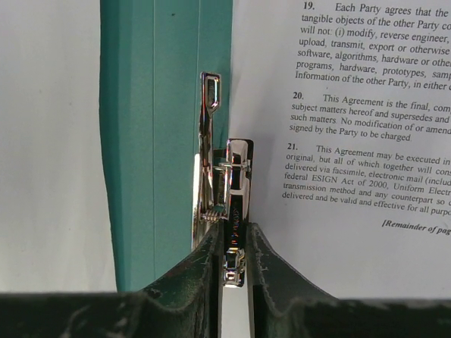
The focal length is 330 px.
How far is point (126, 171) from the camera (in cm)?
16.7
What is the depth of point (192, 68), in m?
0.147
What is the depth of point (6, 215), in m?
0.191
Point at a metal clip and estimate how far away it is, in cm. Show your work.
Location: (223, 164)
Edge pixels: (194, 178), (250, 181)
Span in pixels = sqrt((250 - 194)^2 + (181 - 178)^2) = 56 px
True span: about 2.7 cm
Depth = focal length * true span / span in pixels = 330 * 2.7 / 56 = 15.9 cm
